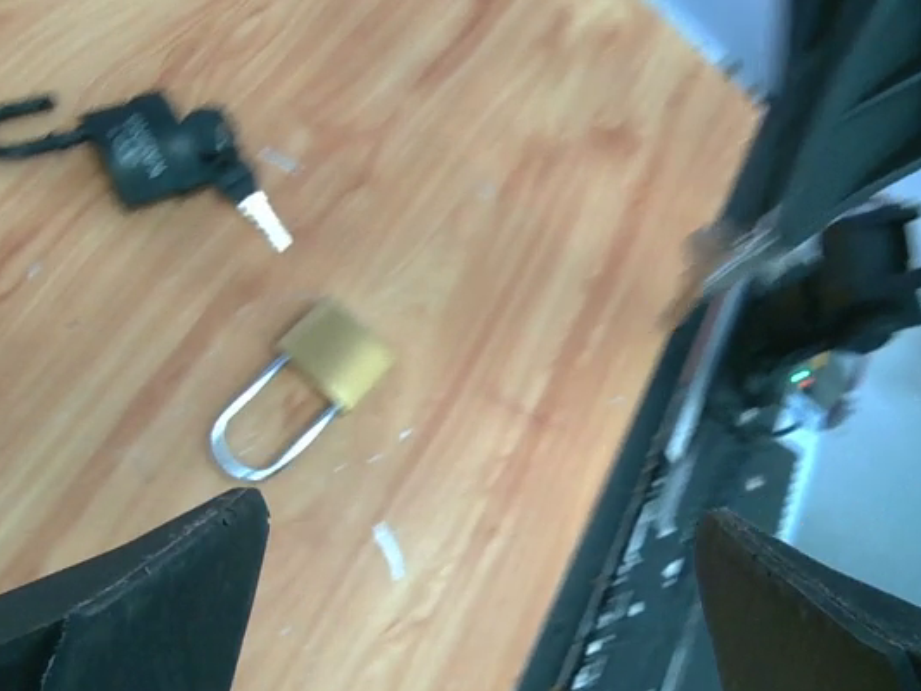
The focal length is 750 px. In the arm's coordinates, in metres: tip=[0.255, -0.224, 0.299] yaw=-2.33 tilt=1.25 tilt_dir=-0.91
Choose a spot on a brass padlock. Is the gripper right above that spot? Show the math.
Brass padlock: pixel (329, 344)
Where the gripper would land: (252, 615)
Error right in the picture ≈ 0.021 m
Error up in the picture ≈ 0.154 m
Picture right, in the arm's axes = (cos(yaw), sin(yaw)) = (cos(-2.33), sin(-2.33)) = (-0.688, -0.725)
Picture up, in the arm's axes = (-sin(yaw), cos(yaw)) = (0.725, -0.688)
Move = error right × picture right + error up × picture up = 0.021 × (-0.688, -0.725) + 0.154 × (0.725, -0.688) = (0.097, -0.121) m
Goal = tip + move = (0.255, -0.224) + (0.097, -0.121) = (0.352, -0.345) m
Length of the move = √(0.097² + (-0.121)²) = 0.155 m
Lined up (within 0.02 m)? 0.155 ≥ 0.02, so no
